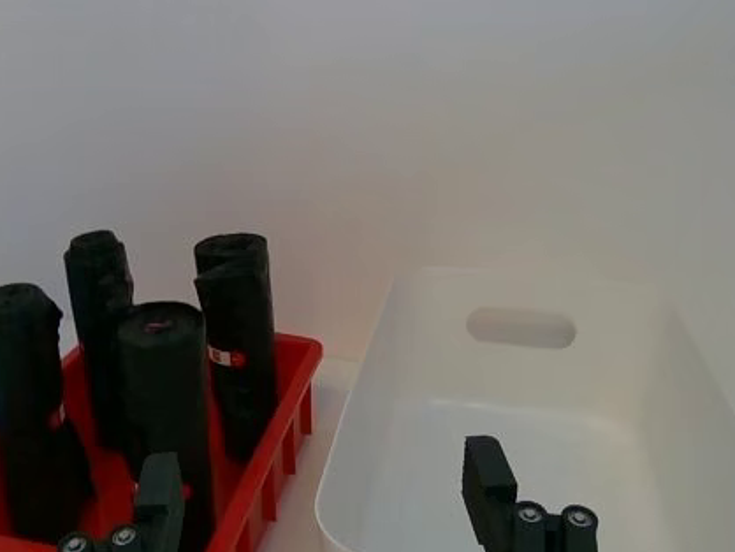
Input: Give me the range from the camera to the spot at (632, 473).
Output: 49.5 cm
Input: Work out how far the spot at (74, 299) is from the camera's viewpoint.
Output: 44.5 cm
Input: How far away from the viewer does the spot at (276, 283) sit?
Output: 61.9 cm
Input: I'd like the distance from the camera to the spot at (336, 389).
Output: 59.5 cm
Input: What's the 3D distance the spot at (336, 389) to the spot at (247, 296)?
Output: 18.9 cm
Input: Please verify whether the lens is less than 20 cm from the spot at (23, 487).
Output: no
